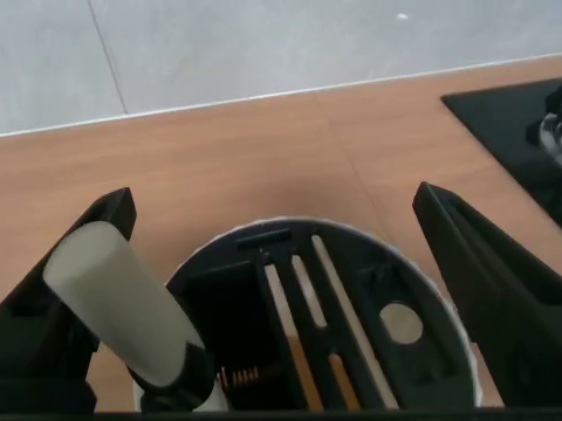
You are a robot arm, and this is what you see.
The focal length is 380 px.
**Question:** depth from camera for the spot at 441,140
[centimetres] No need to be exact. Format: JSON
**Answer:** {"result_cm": 55}

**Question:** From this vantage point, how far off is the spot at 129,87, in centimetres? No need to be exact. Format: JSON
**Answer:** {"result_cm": 56}

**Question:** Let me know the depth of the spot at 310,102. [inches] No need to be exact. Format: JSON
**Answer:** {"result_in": 24}

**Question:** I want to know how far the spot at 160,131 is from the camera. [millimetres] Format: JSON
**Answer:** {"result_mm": 538}

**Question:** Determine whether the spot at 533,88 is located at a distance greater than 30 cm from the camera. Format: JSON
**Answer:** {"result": true}

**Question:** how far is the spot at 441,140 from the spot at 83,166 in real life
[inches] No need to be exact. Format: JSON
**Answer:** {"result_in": 19}

